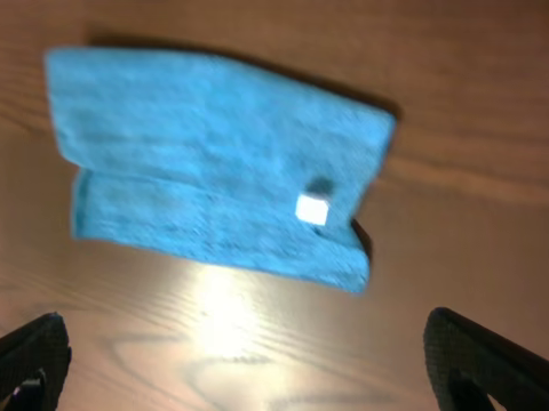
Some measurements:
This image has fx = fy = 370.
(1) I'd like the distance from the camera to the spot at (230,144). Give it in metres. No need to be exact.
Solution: around 0.31 m
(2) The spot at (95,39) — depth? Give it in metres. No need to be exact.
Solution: around 0.34 m
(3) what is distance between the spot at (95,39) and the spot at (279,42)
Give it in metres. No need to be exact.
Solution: around 0.18 m
